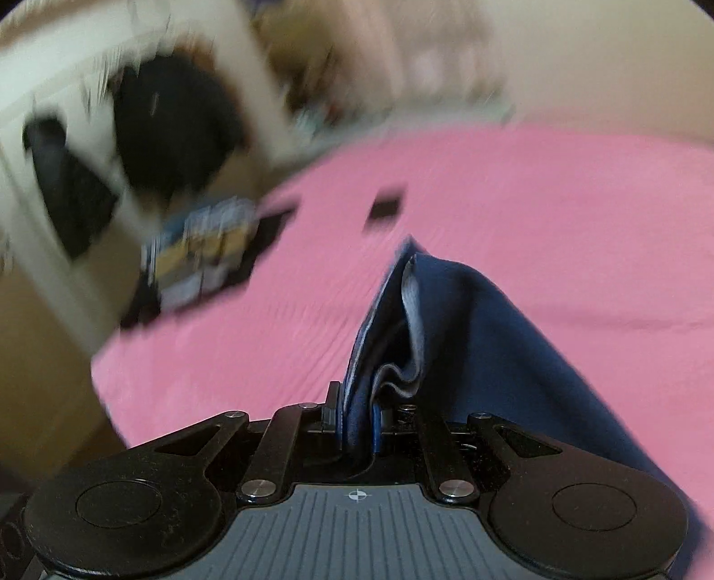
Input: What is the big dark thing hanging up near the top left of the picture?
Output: It looks like a dark piece of clothing, such as a jacket.
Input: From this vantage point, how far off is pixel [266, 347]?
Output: approximately 50 cm
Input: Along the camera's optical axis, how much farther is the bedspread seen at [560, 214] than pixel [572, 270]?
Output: approximately 11 cm
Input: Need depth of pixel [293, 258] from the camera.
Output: approximately 70 cm
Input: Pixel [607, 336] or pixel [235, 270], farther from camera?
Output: pixel [235, 270]
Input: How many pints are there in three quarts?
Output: There are six pints in three quarts.
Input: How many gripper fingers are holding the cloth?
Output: Two fingers.
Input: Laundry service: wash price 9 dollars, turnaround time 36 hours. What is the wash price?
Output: 9 dollars.
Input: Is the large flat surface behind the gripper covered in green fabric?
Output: No, the fabric covering it is pink.
